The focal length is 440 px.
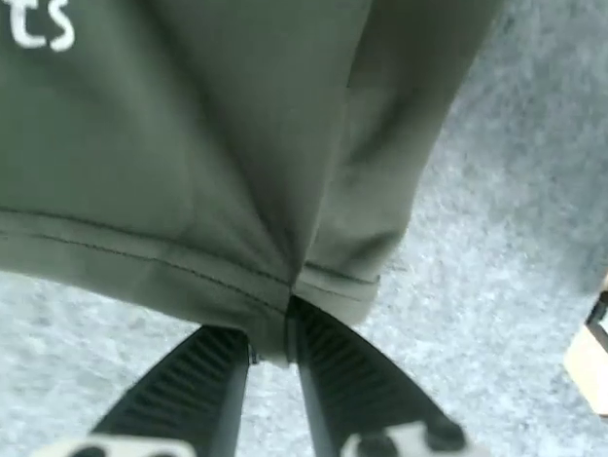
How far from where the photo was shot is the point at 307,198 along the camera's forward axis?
0.451 feet

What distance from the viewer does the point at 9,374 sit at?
0.556 ft

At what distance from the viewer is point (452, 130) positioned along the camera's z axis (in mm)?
162

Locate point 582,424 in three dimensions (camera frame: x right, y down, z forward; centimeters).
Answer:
(15.4, 10.8, 24.3)

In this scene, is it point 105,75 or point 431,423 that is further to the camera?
point 105,75

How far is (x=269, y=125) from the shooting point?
0.128m

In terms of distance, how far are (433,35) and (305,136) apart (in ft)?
0.153

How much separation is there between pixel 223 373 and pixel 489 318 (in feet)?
0.466

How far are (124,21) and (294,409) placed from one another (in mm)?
168

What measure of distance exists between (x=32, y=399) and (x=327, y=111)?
16.1 cm

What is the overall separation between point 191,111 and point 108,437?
0.083 m

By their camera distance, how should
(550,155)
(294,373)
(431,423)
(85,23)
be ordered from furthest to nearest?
1. (294,373)
2. (550,155)
3. (85,23)
4. (431,423)

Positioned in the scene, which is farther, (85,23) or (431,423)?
(85,23)

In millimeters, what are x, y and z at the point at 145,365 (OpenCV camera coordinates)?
(-64, 56, 179)

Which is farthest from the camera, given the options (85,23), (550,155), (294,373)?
(294,373)

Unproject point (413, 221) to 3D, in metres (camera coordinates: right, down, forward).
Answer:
(0.044, -0.003, 0.174)

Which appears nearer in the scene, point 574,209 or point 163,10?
point 163,10

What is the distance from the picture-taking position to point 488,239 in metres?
0.182

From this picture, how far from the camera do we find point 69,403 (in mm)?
179

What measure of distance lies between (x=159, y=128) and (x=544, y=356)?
0.201 m

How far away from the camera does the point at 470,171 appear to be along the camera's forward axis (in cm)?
16.9

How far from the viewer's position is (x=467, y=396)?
0.713ft

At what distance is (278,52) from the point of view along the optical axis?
0.396ft
